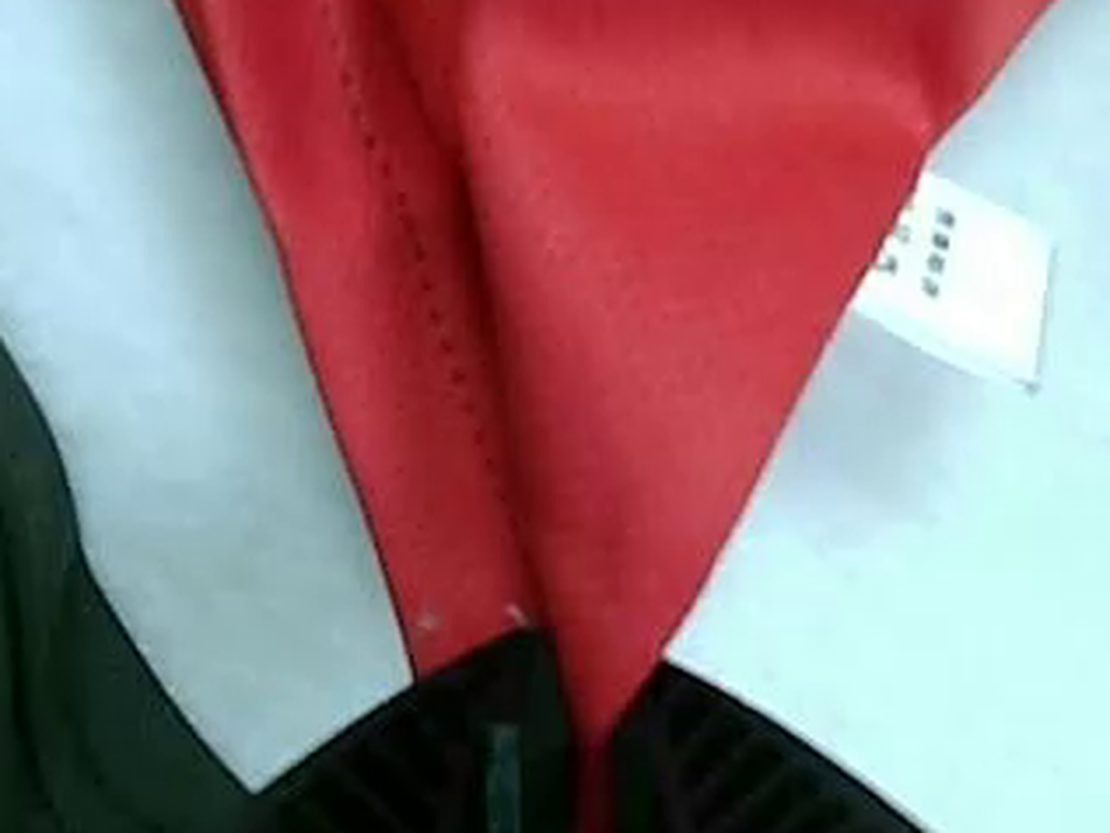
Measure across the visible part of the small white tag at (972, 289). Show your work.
Real span ≈ 1.4 cm
Opposite edges: (935, 359), (1013, 214)
Span in pixels = √((1013 − 935)² + (359 − 214)²) = 165 px
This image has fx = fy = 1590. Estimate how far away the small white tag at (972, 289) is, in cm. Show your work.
Distance from the camera = focal length × real span / span in pixels = 1590 × 1.4 / 165 = 13.5 cm
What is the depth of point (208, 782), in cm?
16.1
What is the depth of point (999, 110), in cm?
13.5
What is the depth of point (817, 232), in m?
0.130
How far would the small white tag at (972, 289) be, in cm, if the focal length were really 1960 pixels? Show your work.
Distance from the camera = focal length × real span / span in pixels = 1960 × 1.4 / 165 = 16.6 cm
